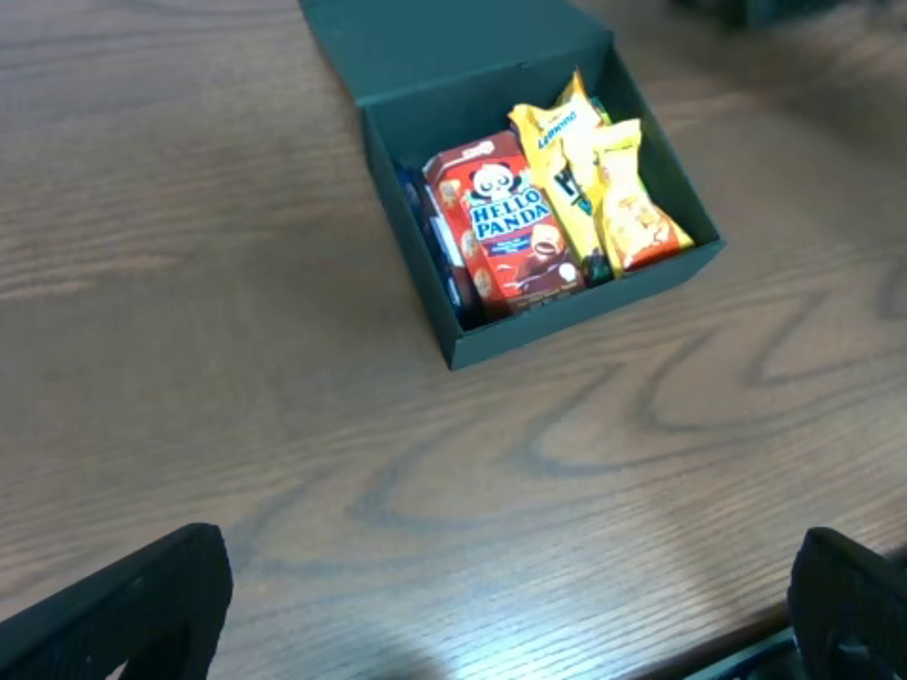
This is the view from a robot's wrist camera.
Which way should the end effector shift to line up with the yellow packet at (641,233), left or right?

Right

lateral offset of the lid from the gripper fingers? I need it in centimetres.

7.7 centimetres to the left

Along the gripper's axis, how far is the lid ahead of the jaws? I need it in centimetres.

43.2 centimetres

From the fingertips, how far forward (along the gripper axis) is the yellow packet at (641,233)? I need it in centimetres.

35.4 centimetres

